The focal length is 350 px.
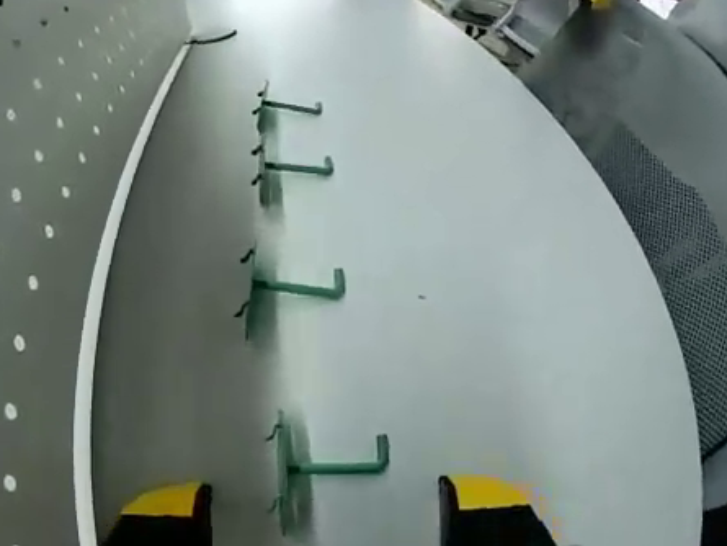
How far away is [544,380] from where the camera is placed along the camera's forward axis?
0.14 meters

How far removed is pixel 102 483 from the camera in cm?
9.5

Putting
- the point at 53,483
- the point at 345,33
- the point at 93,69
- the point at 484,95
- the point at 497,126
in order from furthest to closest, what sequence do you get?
the point at 345,33 → the point at 484,95 → the point at 497,126 → the point at 93,69 → the point at 53,483

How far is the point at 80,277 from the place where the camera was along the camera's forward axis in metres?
0.12

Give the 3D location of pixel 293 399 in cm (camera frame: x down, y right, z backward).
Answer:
(4.9, -2.7, -12.7)

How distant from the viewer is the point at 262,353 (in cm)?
13.6

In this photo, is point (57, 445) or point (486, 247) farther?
point (486, 247)

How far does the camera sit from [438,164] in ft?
0.68

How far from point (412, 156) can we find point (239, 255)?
0.402 ft

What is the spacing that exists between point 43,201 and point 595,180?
35.6 centimetres

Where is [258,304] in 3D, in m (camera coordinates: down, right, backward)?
(0.014, -0.046, -0.147)

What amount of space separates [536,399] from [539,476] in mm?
35

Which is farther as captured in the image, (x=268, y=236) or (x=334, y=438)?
(x=268, y=236)

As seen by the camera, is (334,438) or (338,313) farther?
(338,313)

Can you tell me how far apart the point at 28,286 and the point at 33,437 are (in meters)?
0.06

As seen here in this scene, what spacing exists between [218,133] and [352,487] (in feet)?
0.74

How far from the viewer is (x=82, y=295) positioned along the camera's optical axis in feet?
0.41

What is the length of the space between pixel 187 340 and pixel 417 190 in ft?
0.47

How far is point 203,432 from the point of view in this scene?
11.5 centimetres

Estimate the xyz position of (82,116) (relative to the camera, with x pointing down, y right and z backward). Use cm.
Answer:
(-9.2, -14.2, -12.4)

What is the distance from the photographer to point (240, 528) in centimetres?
9.7

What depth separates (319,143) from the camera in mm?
209

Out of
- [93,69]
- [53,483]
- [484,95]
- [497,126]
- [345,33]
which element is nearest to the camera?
[53,483]
